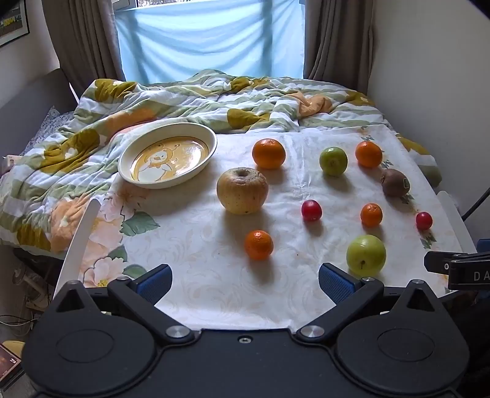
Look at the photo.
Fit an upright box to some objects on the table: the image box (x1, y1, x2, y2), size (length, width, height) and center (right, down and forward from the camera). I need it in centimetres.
1. green apple: [346, 235, 386, 277], [4.9, 4.7, 4.5], [15.0, 7.7, 25.6] cm
2. yellow red apple: [217, 167, 268, 214], [5.9, 5.7, 5.6], [-0.3, -0.2, 31.2] cm
3. red cherry tomato: [301, 200, 322, 221], [2.7, 2.7, 2.2], [9.4, 1.9, 32.0] cm

